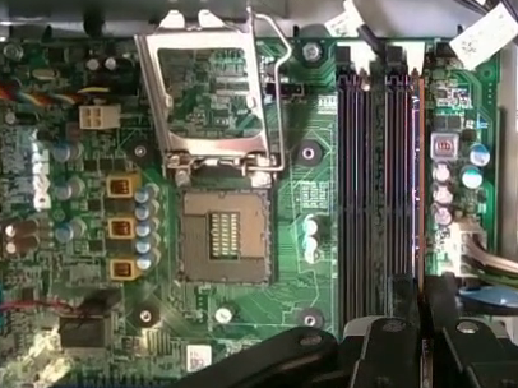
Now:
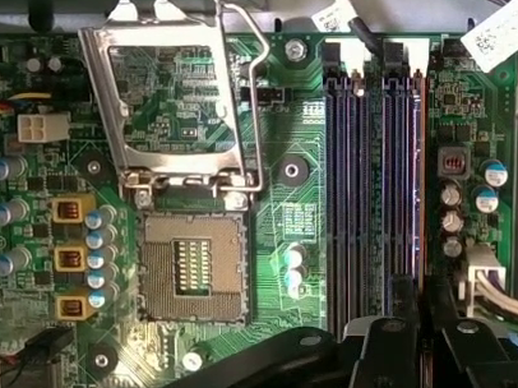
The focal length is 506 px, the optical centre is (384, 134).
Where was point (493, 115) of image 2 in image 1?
[478, 107]
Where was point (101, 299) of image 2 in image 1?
[147, 262]
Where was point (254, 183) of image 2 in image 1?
[277, 164]
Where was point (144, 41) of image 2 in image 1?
[187, 44]
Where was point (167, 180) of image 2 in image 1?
[204, 161]
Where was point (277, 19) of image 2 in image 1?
[295, 26]
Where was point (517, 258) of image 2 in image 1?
[499, 226]
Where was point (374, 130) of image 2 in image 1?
[378, 119]
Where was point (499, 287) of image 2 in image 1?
[482, 247]
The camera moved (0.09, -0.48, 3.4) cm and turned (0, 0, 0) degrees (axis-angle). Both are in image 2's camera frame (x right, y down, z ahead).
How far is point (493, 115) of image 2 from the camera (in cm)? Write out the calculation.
In image 1: (478, 107)
Lens distortion: small
With the camera's turn undone = (478, 107) rotated by (0, 0, 0) degrees = (478, 107)
Disparity in x = 478 - 493 = -15 px
Pixels from centre = 478 - 384 = 94 px
Depth = (focal length * move right - pixels from centre * move ahead) / disparity = (506 * 0.09 - 94 * 3.4) / (-15) = (45.54 - 319.6) / (-15) = -274.06 / (-15) = 18.3 cm
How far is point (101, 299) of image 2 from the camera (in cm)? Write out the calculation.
In image 1: (147, 262)
Lens distortion: small
With the camera's turn undone = (147, 262) rotated by (0, 0, 0) degrees = (147, 262)
Disparity in x = 147 - 101 = 46 px
Pixels from centre = 147 - 384 = -237 px
Depth = (focal length * move right - pixels from centre * move ahead) / disparity = (506 * 0.09 - (-237) * 3.4) / 46 = (45.54 - (-805.8)) / 46 = 851.34 / 46 = 18.5 cm
